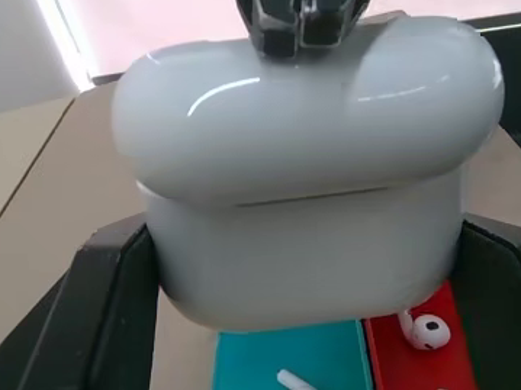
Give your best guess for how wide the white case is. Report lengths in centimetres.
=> 4.7 cm
